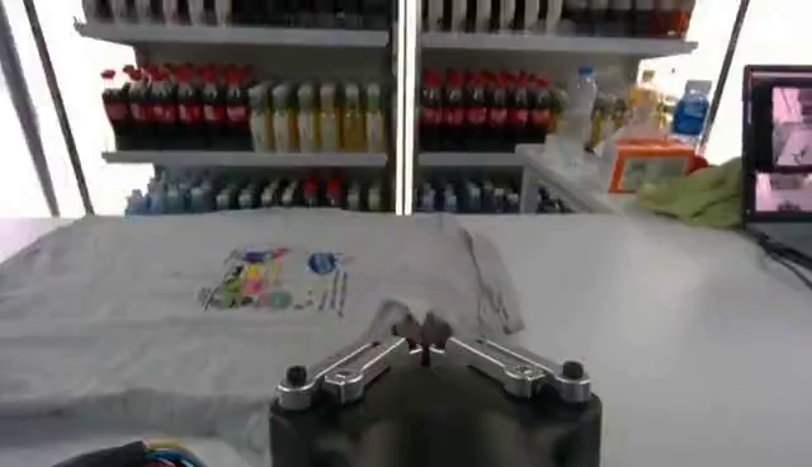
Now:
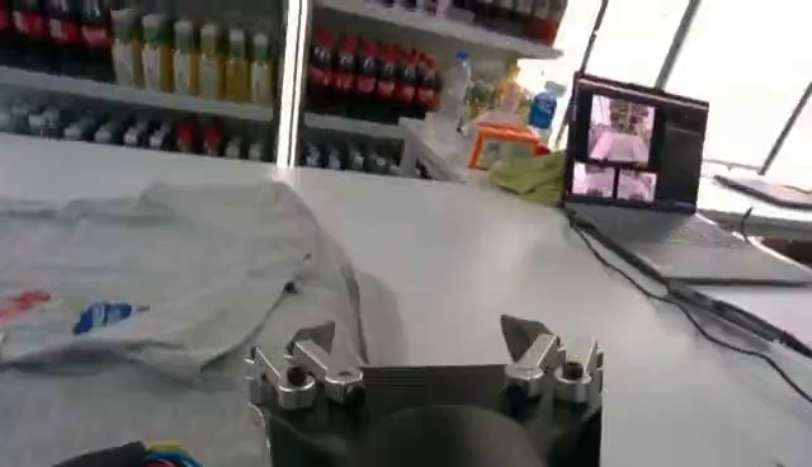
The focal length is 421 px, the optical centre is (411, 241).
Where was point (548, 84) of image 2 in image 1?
[690, 83]
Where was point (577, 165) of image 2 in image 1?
[760, 177]
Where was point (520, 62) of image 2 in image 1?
[644, 64]
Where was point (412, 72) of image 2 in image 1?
[524, 96]
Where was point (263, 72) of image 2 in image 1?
[377, 120]
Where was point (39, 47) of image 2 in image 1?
[196, 131]
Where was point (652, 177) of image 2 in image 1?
out of view
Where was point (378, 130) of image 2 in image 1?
[494, 160]
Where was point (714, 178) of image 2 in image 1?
out of view
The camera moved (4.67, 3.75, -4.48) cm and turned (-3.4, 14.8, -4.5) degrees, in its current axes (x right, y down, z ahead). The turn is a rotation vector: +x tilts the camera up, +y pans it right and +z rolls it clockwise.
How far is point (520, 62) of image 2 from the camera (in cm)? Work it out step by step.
Same point in image 1: (644, 64)
Lens distortion: small
Corrected for the turn = (644, 64) rotated by (3.4, -14.8, 4.5) degrees = (534, 67)
Disparity in x = 534 − 520 = 14 px
Pixels from centre = 534 − 411 = 123 px
Depth = (focal length × move right − pixels from centre × move ahead) ÷ disparity = (421 × 4.67 − 123 × (-4.48)) ÷ 14 = (1966.07 − (-551.04)) ÷ 14 = 2517.11 ÷ 14 = 179.8 cm
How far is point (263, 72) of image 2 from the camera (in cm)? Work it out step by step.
Same point in image 1: (377, 120)
Lens distortion: small
Corrected for the turn = (377, 120) rotated by (3.4, -14.8, 4.5) degrees = (272, 78)
Disparity in x = 272 − 263 = 9 px, too small to triangulate
Depth by eye ≈ 126.8 cm
